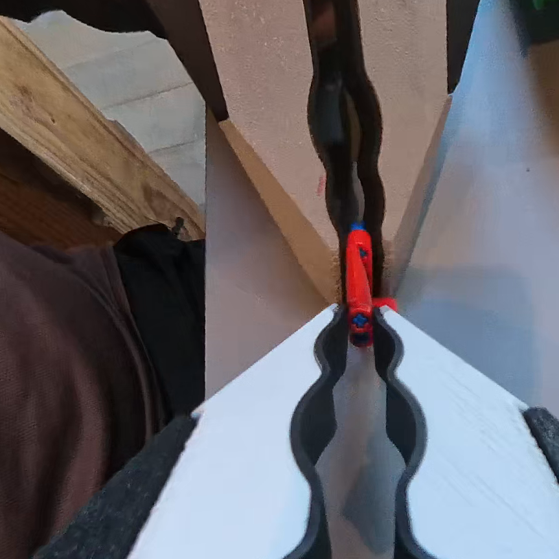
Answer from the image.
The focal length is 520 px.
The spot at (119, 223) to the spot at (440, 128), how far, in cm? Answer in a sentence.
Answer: The spot at (119, 223) and the spot at (440, 128) are 70cm apart.
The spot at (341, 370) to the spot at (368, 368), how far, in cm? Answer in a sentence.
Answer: The spot at (341, 370) and the spot at (368, 368) are 4cm apart.
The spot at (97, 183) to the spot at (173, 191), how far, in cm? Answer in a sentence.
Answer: The spot at (97, 183) and the spot at (173, 191) are 21cm apart.
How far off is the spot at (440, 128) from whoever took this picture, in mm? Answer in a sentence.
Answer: The depth of the spot at (440, 128) is 152mm.
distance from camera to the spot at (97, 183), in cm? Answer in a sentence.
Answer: From the lens, the spot at (97, 183) is about 78cm away.
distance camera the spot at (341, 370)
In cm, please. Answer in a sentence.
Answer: In camera coordinates, the spot at (341, 370) has a depth of 13cm.
